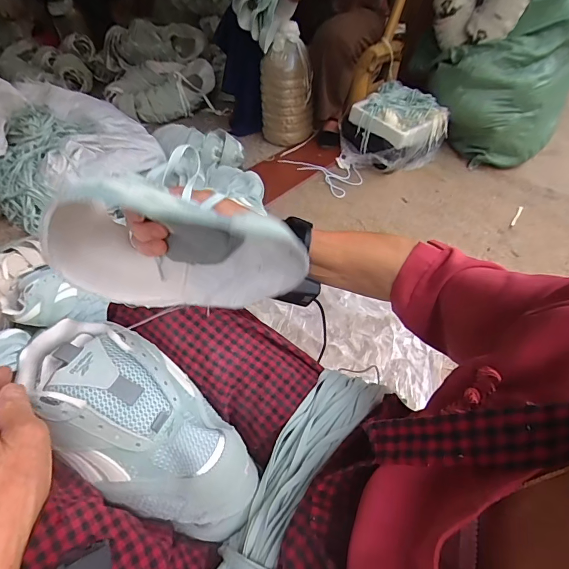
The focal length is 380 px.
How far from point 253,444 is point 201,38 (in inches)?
76.36

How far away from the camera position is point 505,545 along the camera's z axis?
0.595 feet

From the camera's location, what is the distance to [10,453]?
0.225 metres

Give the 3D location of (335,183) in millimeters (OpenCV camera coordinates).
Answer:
(186, -365, 1358)

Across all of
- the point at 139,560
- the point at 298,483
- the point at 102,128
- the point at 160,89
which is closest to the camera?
the point at 139,560

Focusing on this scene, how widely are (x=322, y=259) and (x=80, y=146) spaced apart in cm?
99.0

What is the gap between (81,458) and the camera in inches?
12.11

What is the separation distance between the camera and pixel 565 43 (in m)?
1.369

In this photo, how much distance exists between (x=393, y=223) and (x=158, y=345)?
1.044 meters

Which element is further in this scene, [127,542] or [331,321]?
[331,321]

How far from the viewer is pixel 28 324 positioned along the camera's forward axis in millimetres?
727

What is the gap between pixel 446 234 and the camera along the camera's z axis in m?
1.272

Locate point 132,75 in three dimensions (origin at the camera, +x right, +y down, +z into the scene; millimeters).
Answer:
(-628, -867, 1556)

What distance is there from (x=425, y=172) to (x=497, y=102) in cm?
34.5

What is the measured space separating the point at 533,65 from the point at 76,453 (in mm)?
1753

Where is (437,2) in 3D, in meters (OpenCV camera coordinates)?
(0.601, -1.110, 1.476)

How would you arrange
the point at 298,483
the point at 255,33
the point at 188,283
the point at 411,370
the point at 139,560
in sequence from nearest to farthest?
the point at 139,560, the point at 298,483, the point at 188,283, the point at 411,370, the point at 255,33

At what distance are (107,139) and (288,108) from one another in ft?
2.138

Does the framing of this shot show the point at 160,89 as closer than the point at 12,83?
No

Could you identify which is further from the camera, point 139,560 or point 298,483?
point 298,483

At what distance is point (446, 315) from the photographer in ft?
1.262

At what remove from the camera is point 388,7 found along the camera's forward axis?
1.423 metres

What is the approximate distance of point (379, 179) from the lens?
141.1 centimetres
